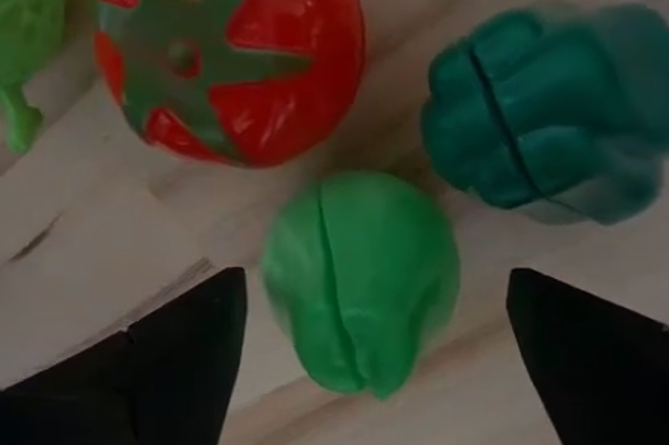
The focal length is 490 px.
Q: If things can only be pushed leftward in the camera's view, which of the dark green pepper at pixel (559, 107) or the red tomato at pixel (227, 47) should be pushed to widen the gap between them?
A: The red tomato.
Q: Going to the red tomato at pixel (227, 47) after the dark green pepper at pixel (559, 107), would the gripper head right or left?
A: Left.
